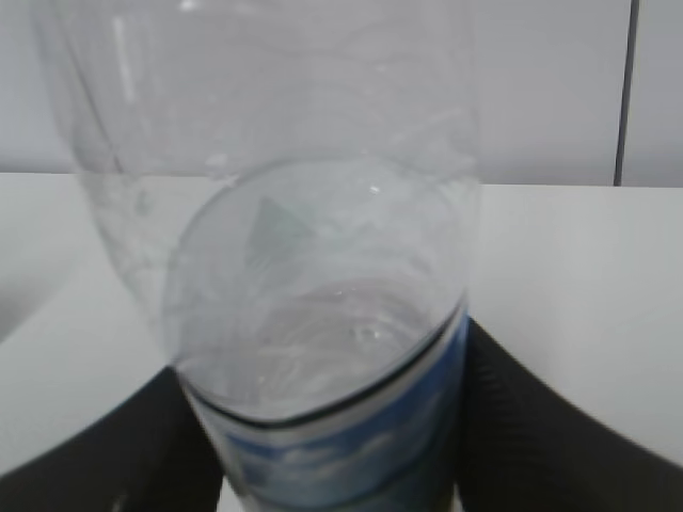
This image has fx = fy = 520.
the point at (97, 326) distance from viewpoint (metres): 0.30
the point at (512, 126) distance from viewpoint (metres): 0.31
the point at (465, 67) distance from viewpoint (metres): 0.30
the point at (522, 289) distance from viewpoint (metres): 0.25
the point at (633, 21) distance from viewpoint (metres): 0.26
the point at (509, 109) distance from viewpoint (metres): 0.31
